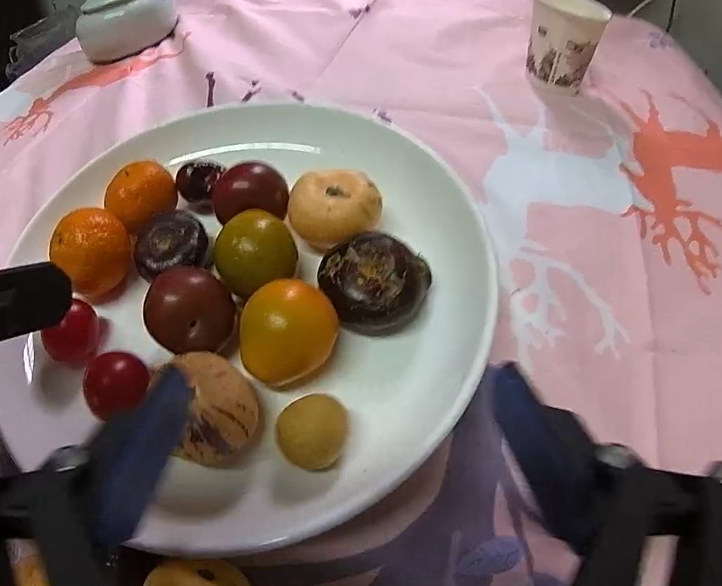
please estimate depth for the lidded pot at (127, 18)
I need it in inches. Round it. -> ~15 inches.
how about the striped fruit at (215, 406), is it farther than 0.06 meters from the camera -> Yep.
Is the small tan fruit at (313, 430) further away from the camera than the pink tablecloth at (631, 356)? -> Nope.
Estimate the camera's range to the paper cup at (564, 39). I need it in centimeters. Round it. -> ~28 centimeters.
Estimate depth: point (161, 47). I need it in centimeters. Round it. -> ~42 centimeters.
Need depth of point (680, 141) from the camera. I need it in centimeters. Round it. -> ~27 centimeters.
